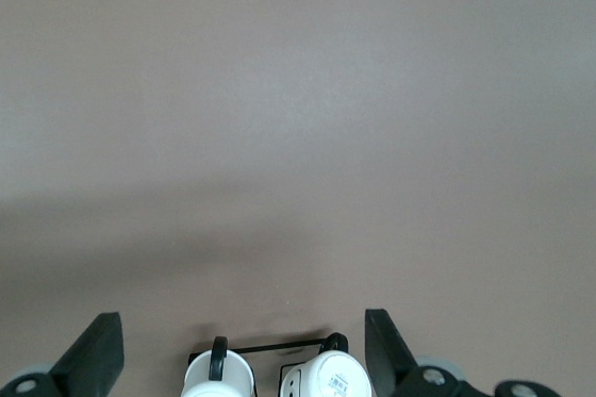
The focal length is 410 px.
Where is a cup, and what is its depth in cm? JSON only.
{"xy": [218, 379], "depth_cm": 49.1}
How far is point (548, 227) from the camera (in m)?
0.63
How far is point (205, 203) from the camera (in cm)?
60.3
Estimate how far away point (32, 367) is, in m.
0.62
